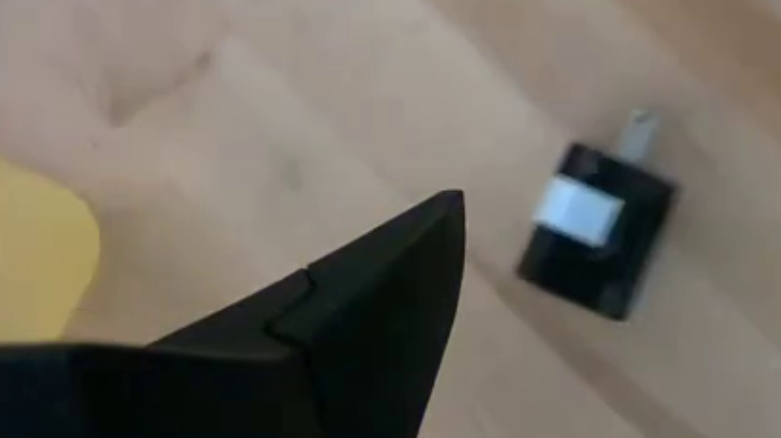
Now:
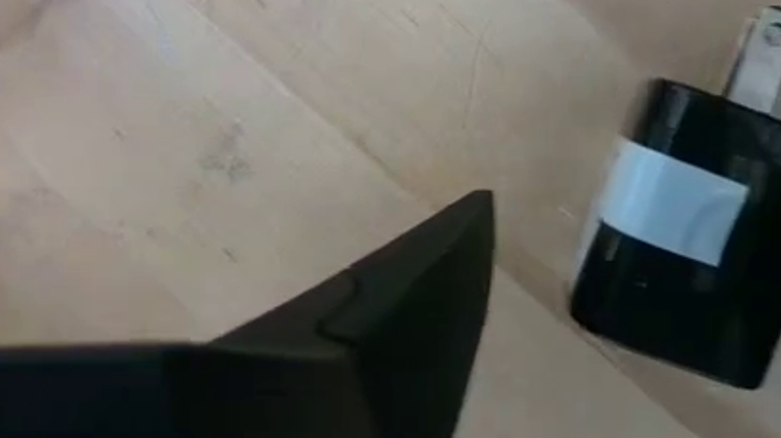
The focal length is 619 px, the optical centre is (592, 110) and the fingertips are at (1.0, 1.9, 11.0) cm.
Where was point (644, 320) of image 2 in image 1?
[559, 277]
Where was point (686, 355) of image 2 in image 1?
[582, 297]
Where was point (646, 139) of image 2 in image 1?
[564, 175]
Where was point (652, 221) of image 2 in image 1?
[566, 220]
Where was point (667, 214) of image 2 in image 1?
[575, 216]
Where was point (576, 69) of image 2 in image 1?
[524, 133]
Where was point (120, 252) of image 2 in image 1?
[219, 231]
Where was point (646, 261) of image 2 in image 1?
[561, 243]
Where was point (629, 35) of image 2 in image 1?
[557, 114]
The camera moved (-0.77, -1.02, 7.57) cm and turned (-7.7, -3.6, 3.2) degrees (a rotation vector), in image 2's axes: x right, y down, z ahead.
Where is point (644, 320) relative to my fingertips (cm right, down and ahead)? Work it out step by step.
Same point in image 1: (559, 277)
Lens distortion: small
Without the rotation = (559, 277) rotated by (7.7, 3.6, -3.2) degrees = (605, 191)
Disparity in y = 191 - 320 = -129 px
Pixels from centre = 191 - 110 = 81 px
Depth = (focal length · move down - pixels from centre · move ahead) / disparity = (619 · (-1.02) - 81 · 7.57) / (-129) = (-631.38 - 613.17) / (-129) = -1244.55 / (-129) = 9.6 cm
Right of the camera = (x - centre x) · depth / focal length = (644 - 592) · 9.6 / 619 = 0.8 cm
Down from the camera = (y - centre y) · depth / focal length = (320 - 110) · 9.6 / 619 = 3.3 cm
Offset = (right, down, depth) - fingertips = (0.8, 3.3, 9.6) - (1.0, 1.9, 11.0) = (-0.2, 1.4, -1.4) cm
If I closed now, would that point be between the fingertips? yes
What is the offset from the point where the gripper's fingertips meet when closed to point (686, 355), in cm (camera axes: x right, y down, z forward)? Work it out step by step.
Same point in image 1: (582, 297)
Lens distortion: small
Without the rotation = (582, 297) rotated by (7.7, 3.6, -3.2) degrees = (629, 209)
Disparity in y = 209 - 355 = -146 px
Pixels from centre = 209 - 110 = 99 px
Depth = (focal length · move down - pixels from centre · move ahead) / disparity = (619 · (-1.02) - 99 · 7.57) / (-146) = (-631.38 - 749.43) / (-146) = -1380.81 / (-146) = 9.5 cm
Right of the camera = (x - centre x) · depth / focal length = (686 - 592) · 9.5 / 619 = 1.4 cm
Down from the camera = (y - centre y) · depth / focal length = (355 - 110) · 9.5 / 619 = 3.8 cm
Offset = (right, down, depth) - fingertips = (1.4, 3.8, 9.5) - (1.0, 1.9, 11.0) = (0.4, 1.9, -1.5) cm
If I closed now, would that point be between the fingertips? maybe
